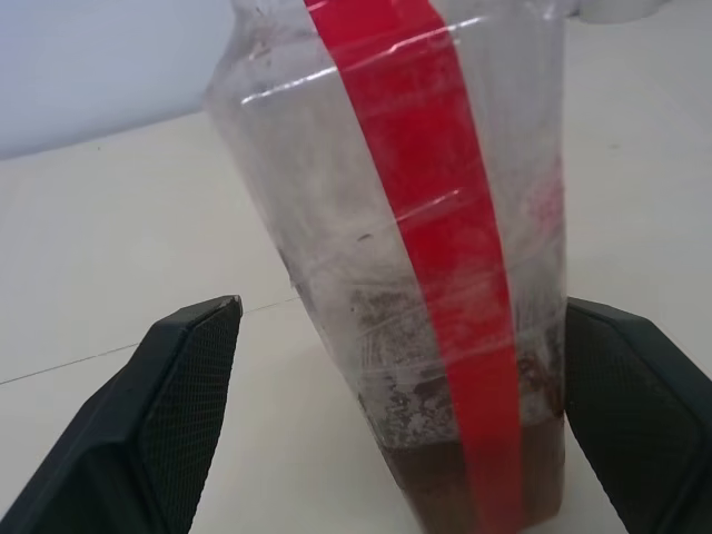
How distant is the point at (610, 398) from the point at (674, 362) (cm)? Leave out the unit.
1.2

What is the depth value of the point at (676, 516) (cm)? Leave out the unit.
6.1

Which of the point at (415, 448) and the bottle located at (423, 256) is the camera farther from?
point at (415, 448)

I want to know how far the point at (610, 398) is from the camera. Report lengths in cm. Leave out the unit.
7.2

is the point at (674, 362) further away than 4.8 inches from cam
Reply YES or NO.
NO

